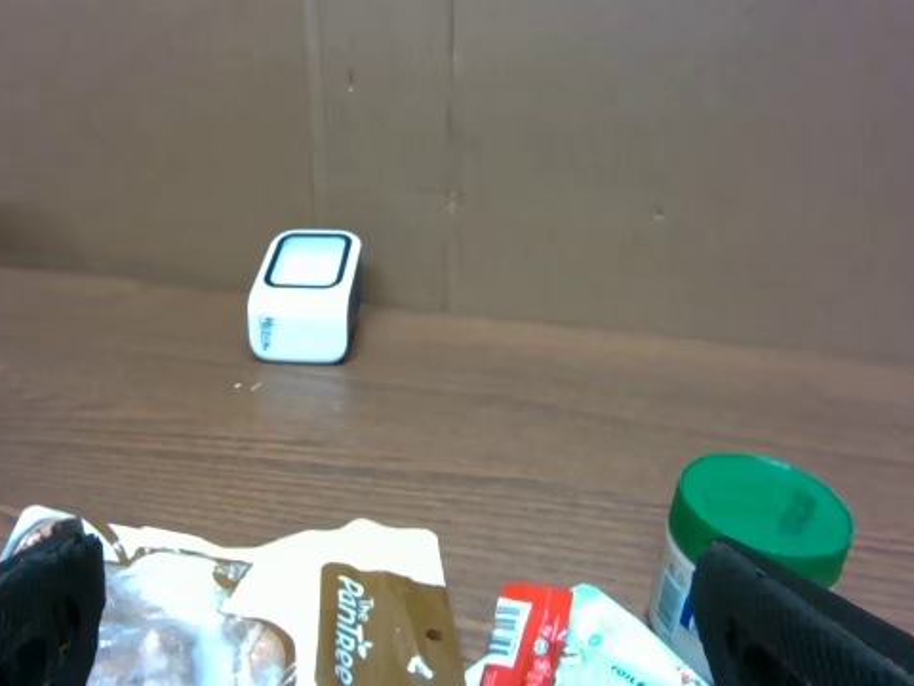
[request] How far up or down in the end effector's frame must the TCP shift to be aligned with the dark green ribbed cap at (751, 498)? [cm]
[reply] 9.5 cm down
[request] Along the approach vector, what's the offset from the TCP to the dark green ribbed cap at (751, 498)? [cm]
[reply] 13.5 cm
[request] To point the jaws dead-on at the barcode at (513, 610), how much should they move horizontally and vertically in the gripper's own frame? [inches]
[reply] 1.9 in right, then 5.9 in down
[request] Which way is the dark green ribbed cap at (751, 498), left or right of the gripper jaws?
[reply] right
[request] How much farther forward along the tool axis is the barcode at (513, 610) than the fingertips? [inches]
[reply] 5.0 in
